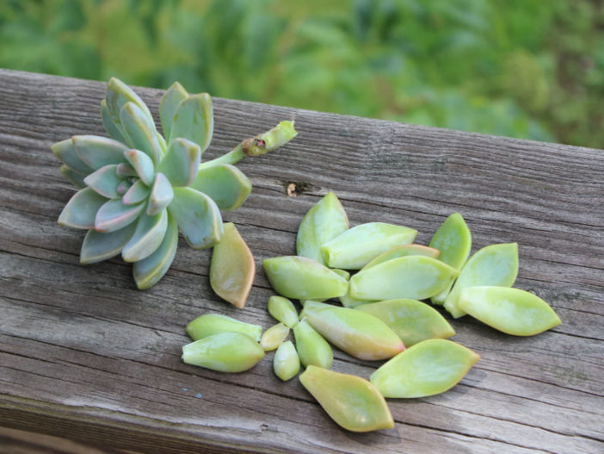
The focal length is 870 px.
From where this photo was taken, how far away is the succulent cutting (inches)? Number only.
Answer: 16.4
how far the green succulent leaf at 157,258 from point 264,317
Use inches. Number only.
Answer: 2.4
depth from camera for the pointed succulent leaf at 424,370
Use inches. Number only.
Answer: 15.8
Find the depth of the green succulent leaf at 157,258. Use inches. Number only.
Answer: 16.9
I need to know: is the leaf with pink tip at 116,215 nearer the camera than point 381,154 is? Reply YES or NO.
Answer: YES.
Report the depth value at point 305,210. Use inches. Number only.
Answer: 18.4
